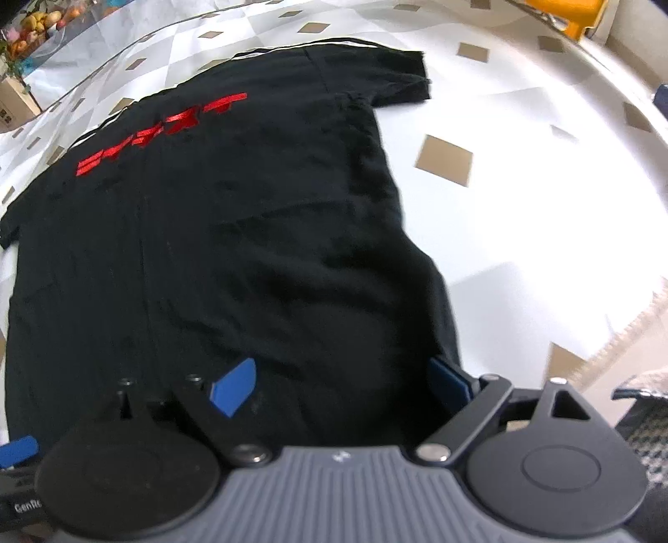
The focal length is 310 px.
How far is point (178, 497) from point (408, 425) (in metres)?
0.135

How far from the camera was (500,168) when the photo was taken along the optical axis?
218mm

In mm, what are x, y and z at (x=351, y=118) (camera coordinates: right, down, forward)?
(7, -136, 219)

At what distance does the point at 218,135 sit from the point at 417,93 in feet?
0.606

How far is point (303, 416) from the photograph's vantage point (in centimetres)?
16.5

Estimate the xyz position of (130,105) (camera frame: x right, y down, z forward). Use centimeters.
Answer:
(-29.7, -26.0, 30.2)

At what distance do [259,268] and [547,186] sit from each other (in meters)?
0.241

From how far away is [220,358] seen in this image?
0.182 meters

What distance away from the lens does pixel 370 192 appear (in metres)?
0.205

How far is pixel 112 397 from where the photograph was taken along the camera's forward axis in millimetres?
73

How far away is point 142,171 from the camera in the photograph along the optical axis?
0.238 metres

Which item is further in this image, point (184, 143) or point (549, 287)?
point (184, 143)

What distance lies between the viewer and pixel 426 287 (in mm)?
173

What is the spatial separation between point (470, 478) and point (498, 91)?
1.227ft

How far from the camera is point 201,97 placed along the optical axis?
261mm

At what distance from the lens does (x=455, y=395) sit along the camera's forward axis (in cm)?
10.5

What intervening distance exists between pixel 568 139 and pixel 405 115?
0.187 m

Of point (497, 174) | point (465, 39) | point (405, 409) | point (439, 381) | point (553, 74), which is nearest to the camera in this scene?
point (439, 381)

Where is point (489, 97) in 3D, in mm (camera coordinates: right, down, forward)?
(159, -209, 262)

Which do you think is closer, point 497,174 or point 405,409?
point 405,409

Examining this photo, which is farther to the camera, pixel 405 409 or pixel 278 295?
pixel 278 295

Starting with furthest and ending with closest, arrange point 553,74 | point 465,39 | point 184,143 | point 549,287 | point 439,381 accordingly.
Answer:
1. point 465,39
2. point 553,74
3. point 184,143
4. point 549,287
5. point 439,381

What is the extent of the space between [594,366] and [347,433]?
6.81 inches
